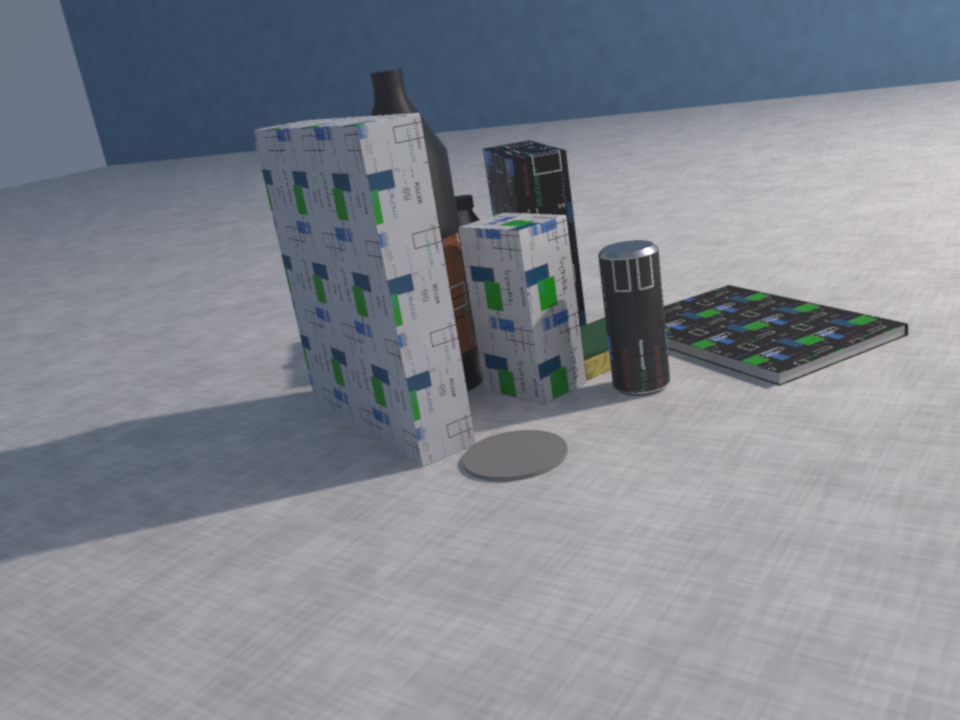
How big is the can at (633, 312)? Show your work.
Physical size ≈ 13.8 cm
Endpoints: (627, 241), (642, 395)
Size in the image = √((642 - 627)² + (395 - 241)²) = 155 px
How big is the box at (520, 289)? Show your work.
Physical size ≈ 17.6 cm
Endpoints: (511, 213), (534, 402)
Size in the image = √((534 - 511)² + (402 - 213)²) = 190 px
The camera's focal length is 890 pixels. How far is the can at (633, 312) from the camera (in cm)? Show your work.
Depth = focal length · physical size / size in the image = 890 · 13.8 / 155 = 79.2 cm
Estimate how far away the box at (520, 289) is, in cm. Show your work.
Depth = focal length · physical size / size in the image = 890 · 17.6 / 190 = 82.4 cm
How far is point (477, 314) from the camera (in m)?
0.854
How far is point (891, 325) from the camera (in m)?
0.846
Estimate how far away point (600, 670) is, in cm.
47.2
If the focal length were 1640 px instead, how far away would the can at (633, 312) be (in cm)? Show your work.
Depth = focal length · physical size / size in the image = 1640 · 13.8 / 155 = 146.0 cm
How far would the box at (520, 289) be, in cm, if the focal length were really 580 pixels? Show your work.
Depth = focal length · physical size / size in the image = 580 · 17.6 / 190 = 53.7 cm
